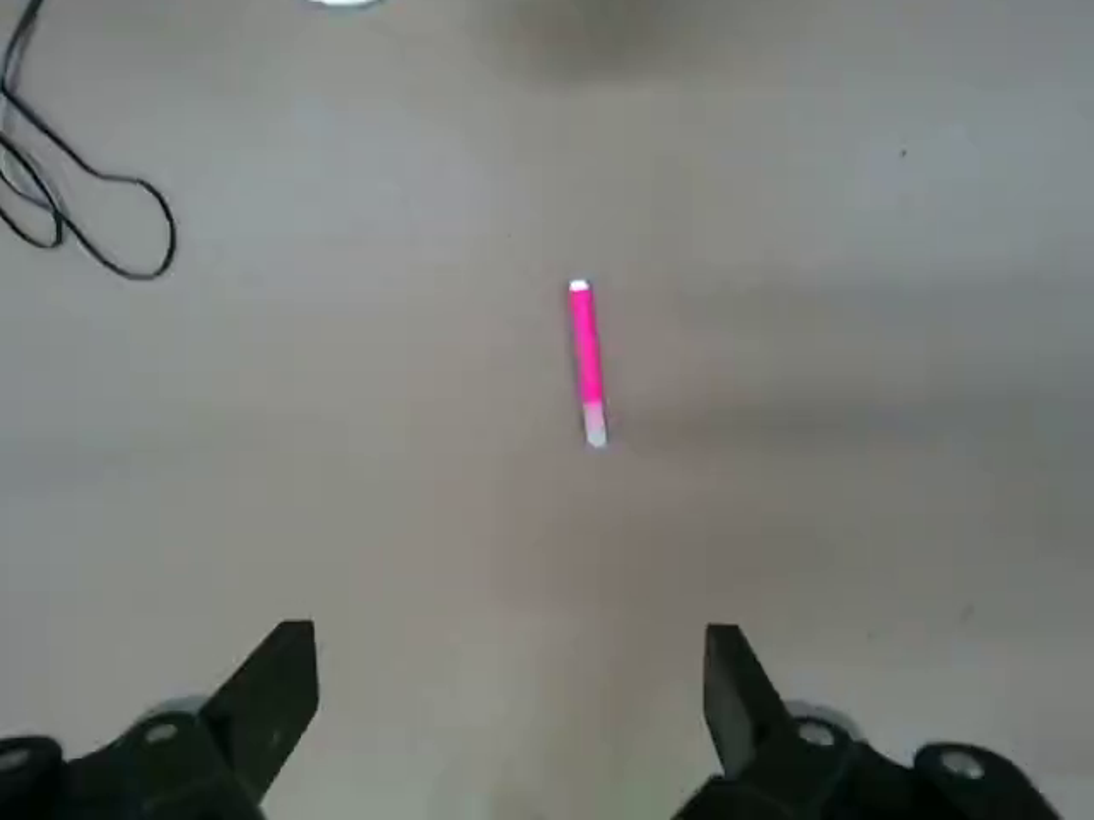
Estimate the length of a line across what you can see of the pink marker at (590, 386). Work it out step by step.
True span ≈ 13.5 cm
Opposite edges: (579, 280), (597, 446)
Apparent span = √((597 - 579)² + (446 - 280)²) = 167 px
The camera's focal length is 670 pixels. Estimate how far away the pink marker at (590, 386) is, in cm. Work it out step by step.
Distance = focal length · true span / apparent span = 670 · 13.5 / 167 = 54.2 cm
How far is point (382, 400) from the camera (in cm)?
54.7
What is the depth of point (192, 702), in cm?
62.6
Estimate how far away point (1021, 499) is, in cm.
55.6
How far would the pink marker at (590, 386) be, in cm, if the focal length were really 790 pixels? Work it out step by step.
Distance = focal length · true span / apparent span = 790 · 13.5 / 167 = 63.9 cm
